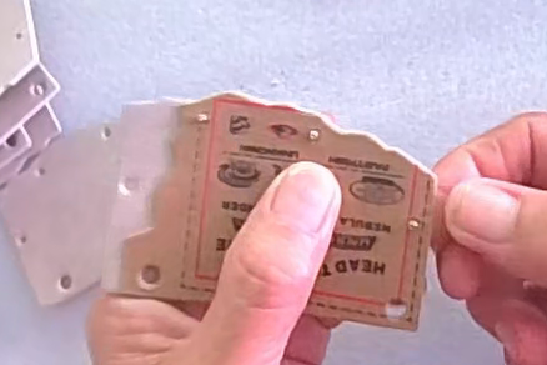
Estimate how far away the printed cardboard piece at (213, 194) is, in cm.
20.2
